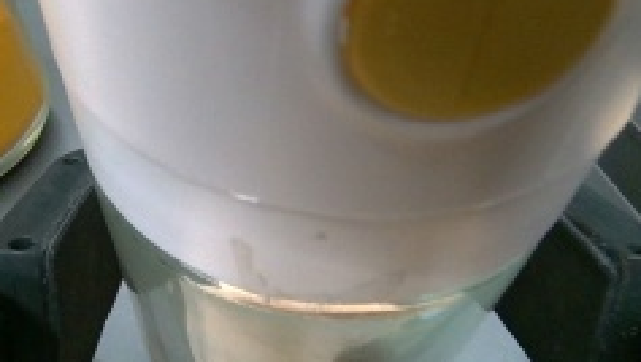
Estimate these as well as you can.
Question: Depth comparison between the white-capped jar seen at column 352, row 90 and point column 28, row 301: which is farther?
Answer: The more distant is point column 28, row 301.

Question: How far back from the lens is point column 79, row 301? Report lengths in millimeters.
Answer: It's roughly 73 mm from the lens.

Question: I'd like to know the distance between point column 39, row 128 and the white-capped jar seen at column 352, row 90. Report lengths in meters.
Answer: roughly 0.144 m

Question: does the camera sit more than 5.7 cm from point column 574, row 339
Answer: Yes

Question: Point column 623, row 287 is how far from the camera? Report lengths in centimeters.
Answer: Approximately 7.0 cm.

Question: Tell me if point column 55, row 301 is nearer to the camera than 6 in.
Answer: Yes

